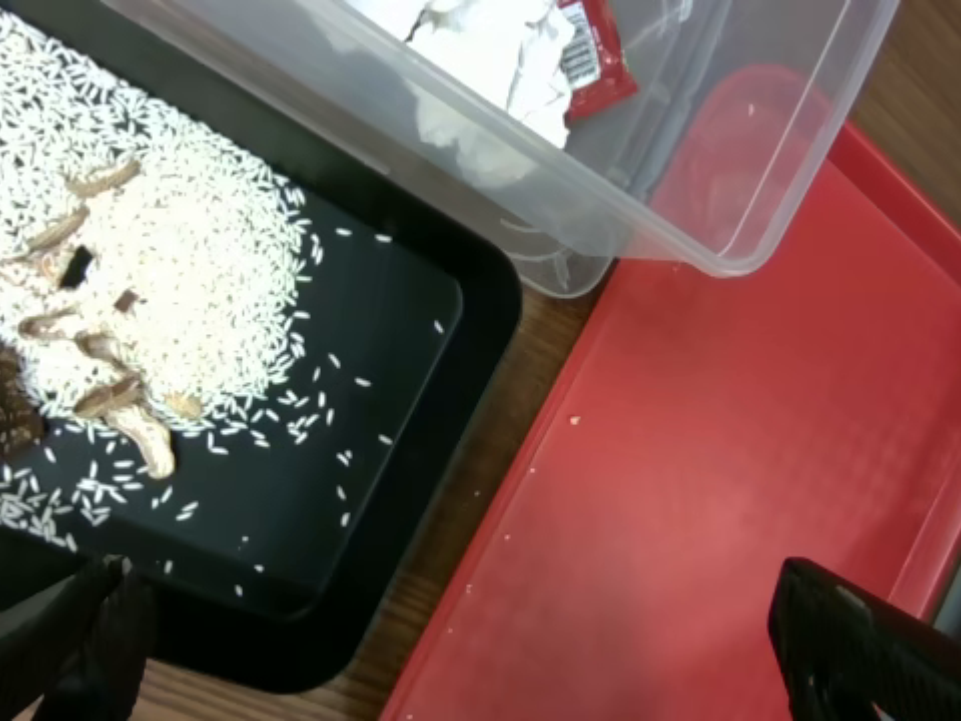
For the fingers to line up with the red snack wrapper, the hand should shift 6 cm right.
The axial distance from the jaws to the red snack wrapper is 24 cm.
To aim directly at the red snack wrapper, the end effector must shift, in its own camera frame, up.
